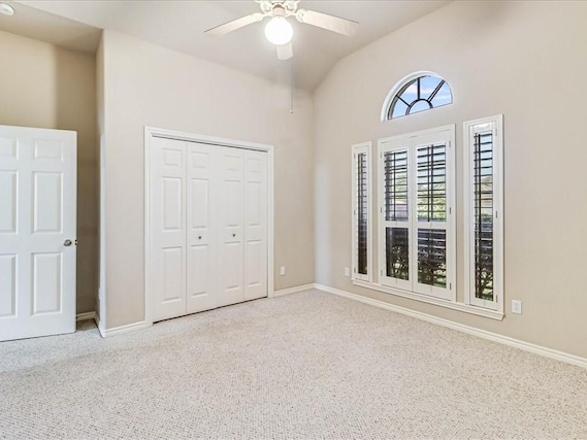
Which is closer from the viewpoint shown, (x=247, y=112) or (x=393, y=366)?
(x=393, y=366)

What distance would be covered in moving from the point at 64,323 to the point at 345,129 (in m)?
4.07

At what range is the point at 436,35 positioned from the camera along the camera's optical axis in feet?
10.9

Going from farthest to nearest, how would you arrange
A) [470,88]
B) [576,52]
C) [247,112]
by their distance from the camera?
1. [247,112]
2. [470,88]
3. [576,52]

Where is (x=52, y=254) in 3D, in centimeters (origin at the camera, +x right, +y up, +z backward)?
(-246, -35, -323)

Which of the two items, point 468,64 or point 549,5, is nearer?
point 549,5

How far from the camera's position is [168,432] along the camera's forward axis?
1.76 metres

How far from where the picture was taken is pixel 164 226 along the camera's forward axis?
3567 millimetres

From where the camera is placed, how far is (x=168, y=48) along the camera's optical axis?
352cm

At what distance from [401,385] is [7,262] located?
3.72m

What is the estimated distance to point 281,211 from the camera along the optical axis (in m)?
4.62

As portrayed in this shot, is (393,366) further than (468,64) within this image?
No

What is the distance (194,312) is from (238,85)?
297 cm

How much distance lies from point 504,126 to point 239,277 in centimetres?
343

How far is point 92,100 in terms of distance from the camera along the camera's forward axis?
3707 mm

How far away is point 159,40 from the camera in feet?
11.2

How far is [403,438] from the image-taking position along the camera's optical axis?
5.53 ft

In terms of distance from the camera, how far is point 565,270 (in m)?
2.53

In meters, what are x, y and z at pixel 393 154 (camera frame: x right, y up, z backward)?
(1.23, 0.81, -3.81)

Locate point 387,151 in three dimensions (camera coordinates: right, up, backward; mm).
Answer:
(1173, 850, -3867)

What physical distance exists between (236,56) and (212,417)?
151 inches

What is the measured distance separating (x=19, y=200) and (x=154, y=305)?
1.66m

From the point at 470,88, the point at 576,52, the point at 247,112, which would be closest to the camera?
the point at 576,52
